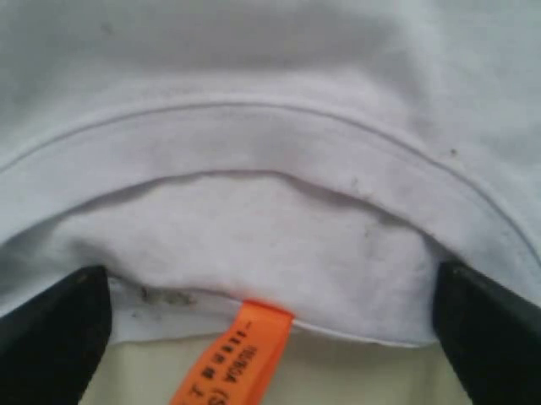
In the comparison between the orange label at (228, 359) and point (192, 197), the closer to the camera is the orange label at (228, 359).
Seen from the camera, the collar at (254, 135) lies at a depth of 11.0 centimetres.
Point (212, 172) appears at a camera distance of 11.3 centimetres.
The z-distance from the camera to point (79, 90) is 11.1 centimetres.
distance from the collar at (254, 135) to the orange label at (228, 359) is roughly 5.4 centimetres
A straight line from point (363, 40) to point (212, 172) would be 5.1 centimetres long.
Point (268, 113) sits 10.8 centimetres from the camera.
